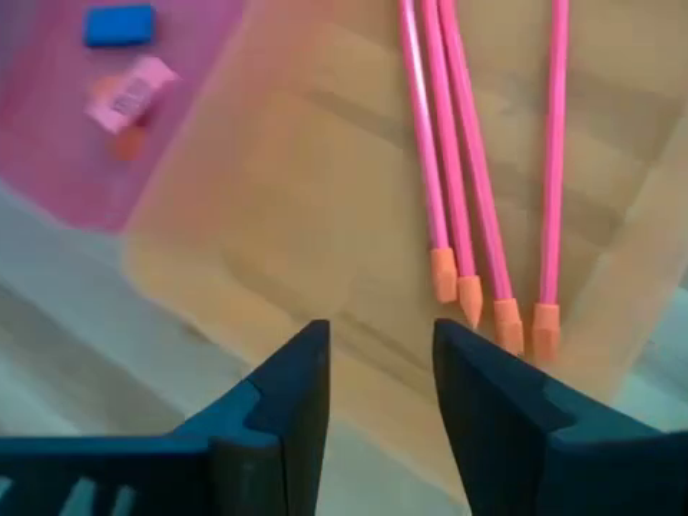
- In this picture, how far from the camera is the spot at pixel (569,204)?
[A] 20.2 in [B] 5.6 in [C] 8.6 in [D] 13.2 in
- C
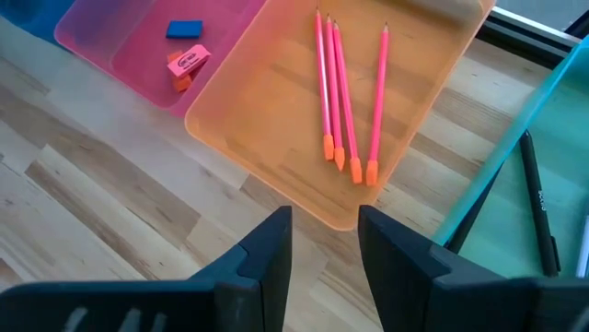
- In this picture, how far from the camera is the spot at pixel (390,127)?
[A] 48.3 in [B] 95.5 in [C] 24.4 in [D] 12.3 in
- D
